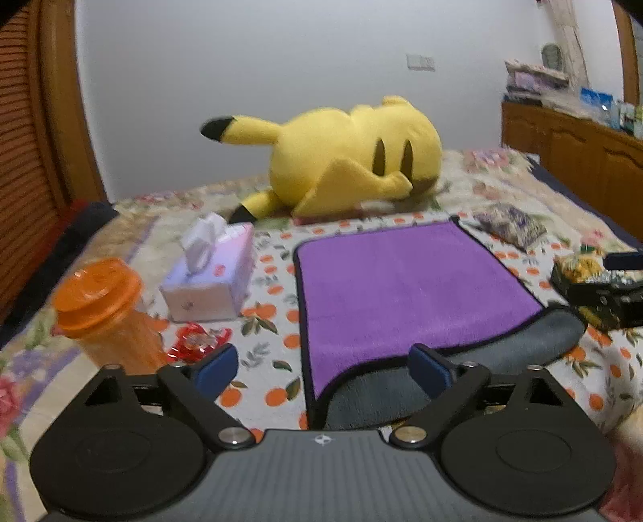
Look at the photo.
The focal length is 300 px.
depth of the orange bottle @ column 105, row 313 (mm) = 166
the yellow plush toy @ column 346, row 161 depth (from camera) (mm) = 480
depth reading for the tissue box @ column 209, row 277 (mm) = 314
shallower of the point at column 288, row 112 and the red wrapper @ column 197, row 341 = red wrapper @ column 197, row 341
camera-nearest of the purple towel @ column 406, row 289 and the point at column 560, row 340 = point at column 560, row 340
